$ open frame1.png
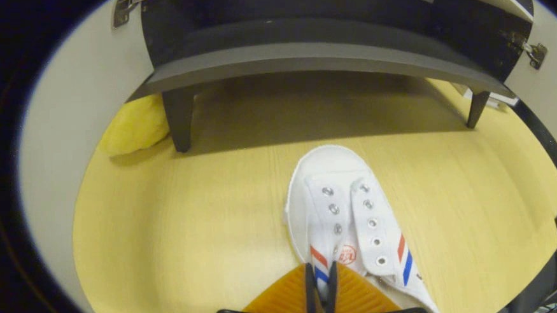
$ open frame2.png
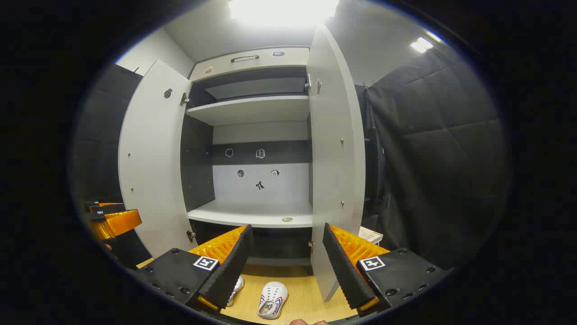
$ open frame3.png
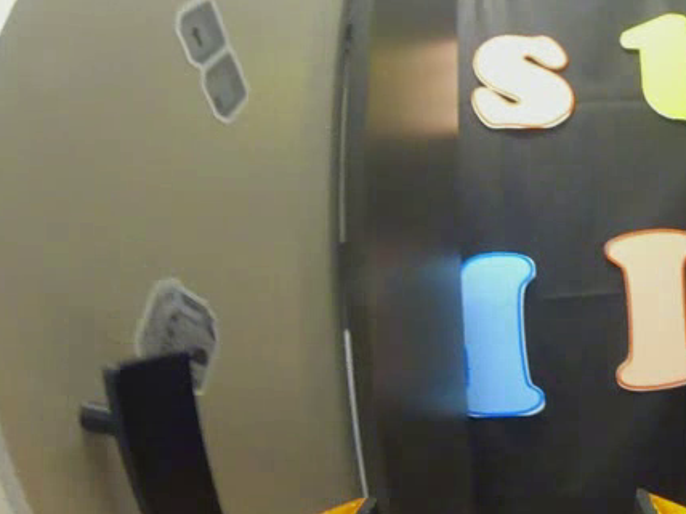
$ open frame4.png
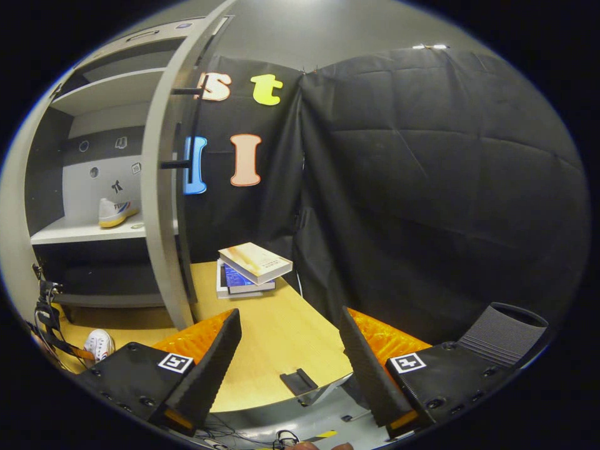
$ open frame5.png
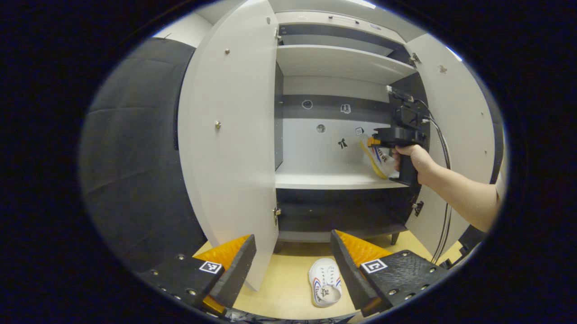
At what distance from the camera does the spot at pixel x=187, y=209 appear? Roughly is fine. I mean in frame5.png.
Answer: About 0.75 m
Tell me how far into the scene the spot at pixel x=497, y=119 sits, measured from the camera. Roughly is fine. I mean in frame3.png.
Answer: About 0.82 m
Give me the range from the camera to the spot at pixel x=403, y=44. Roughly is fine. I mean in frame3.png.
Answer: About 0.40 m
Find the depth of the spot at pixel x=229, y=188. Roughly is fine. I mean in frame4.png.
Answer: About 0.87 m
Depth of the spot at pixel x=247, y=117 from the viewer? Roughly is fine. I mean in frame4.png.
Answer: About 0.84 m
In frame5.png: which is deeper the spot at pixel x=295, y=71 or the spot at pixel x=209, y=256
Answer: The spot at pixel x=295, y=71
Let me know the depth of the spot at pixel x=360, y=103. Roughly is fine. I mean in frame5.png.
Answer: About 0.52 m
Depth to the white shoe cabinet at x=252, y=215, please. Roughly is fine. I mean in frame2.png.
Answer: About 0.48 m
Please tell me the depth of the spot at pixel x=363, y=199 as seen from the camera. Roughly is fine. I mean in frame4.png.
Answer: About 0.77 m
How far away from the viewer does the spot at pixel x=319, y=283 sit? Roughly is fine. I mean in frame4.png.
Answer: About 1.02 m
